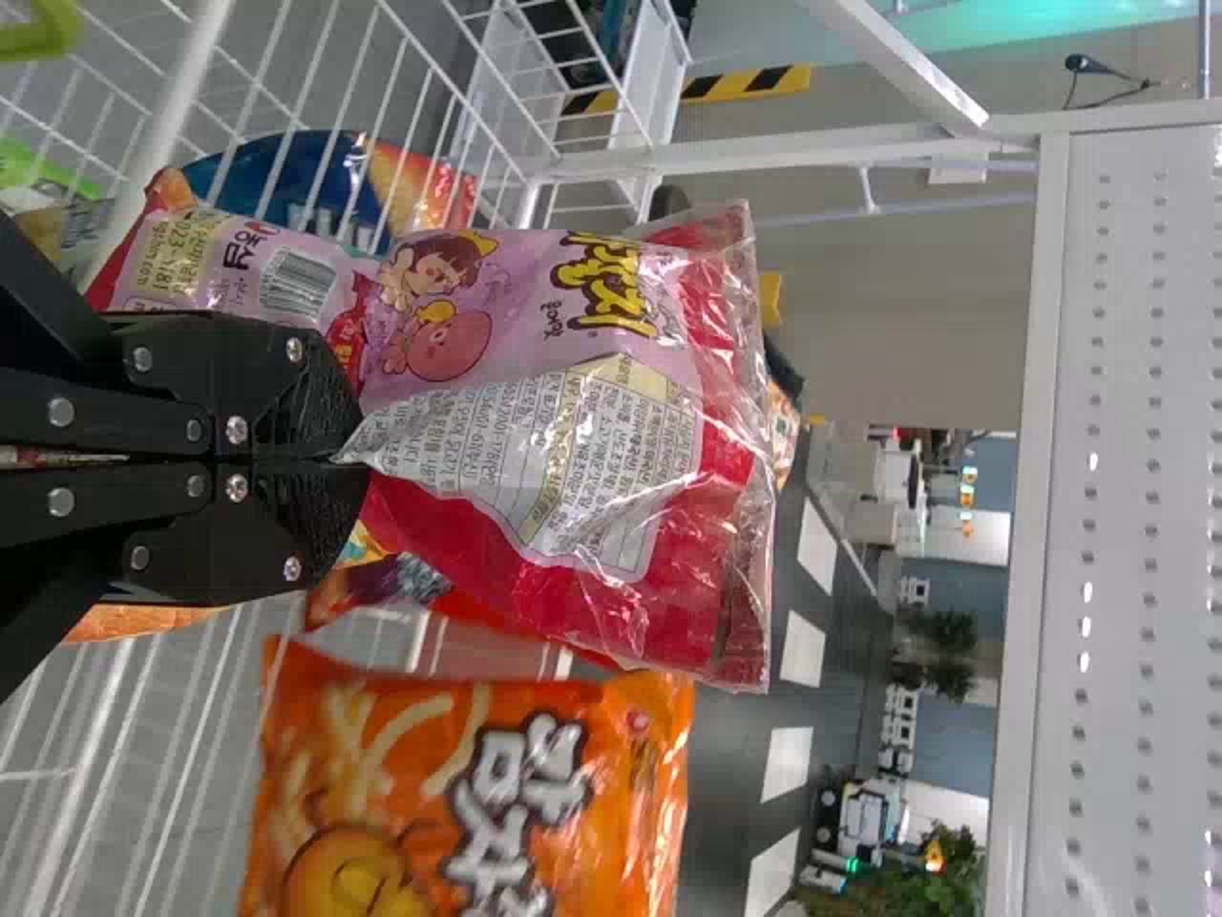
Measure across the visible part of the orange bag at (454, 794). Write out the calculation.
Real size ≈ 21.1 cm
Endpoints: (264, 777), (684, 815)
Size in pixels = √((684 - 264)² + (815 - 777)²) = 422 px
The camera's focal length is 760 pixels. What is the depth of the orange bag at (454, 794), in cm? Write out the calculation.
Distance = focal length × real size / size in pixels = 760 × 21.1 / 422 = 38.0 cm
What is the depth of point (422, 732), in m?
0.369
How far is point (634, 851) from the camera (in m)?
0.362
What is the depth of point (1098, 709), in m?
0.329
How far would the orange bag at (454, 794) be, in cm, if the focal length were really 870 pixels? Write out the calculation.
Distance = focal length × real size / size in pixels = 870 × 21.1 / 422 = 43.5 cm
